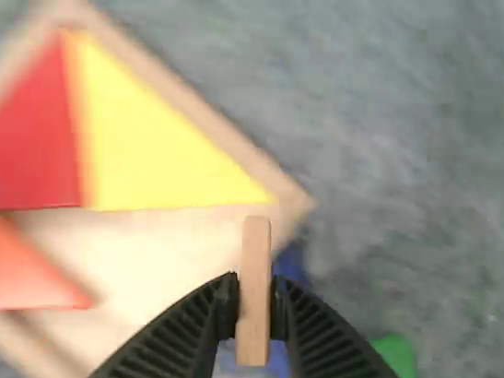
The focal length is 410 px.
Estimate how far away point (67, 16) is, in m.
0.159
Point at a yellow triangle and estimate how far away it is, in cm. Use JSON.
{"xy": [153, 139], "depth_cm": 16.0}
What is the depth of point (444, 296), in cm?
17.7
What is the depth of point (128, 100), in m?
0.160
